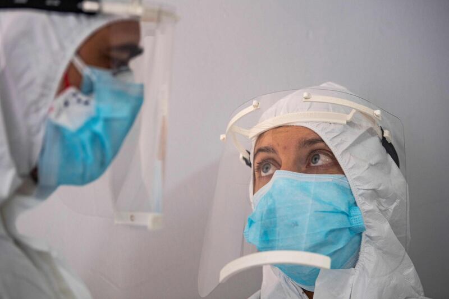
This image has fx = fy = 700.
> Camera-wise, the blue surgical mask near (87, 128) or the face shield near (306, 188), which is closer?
the blue surgical mask
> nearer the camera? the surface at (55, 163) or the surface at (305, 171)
the surface at (55, 163)
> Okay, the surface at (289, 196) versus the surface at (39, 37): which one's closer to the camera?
the surface at (39, 37)
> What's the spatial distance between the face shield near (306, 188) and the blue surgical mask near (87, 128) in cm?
29.3 centimeters
